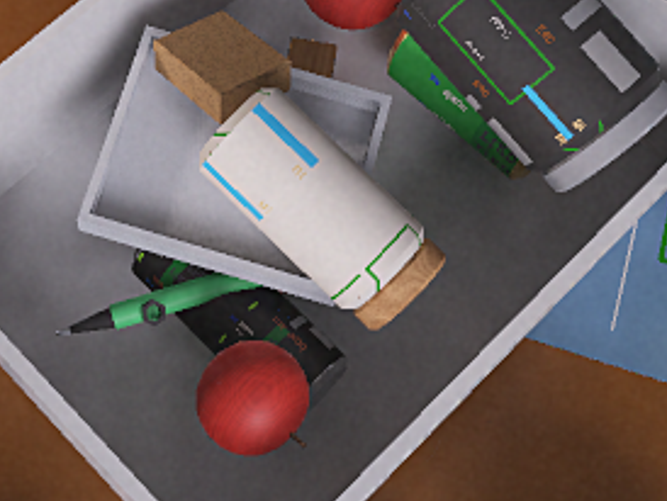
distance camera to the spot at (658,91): 60 cm
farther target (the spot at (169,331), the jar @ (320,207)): the spot at (169,331)
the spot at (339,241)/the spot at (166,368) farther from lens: the spot at (166,368)
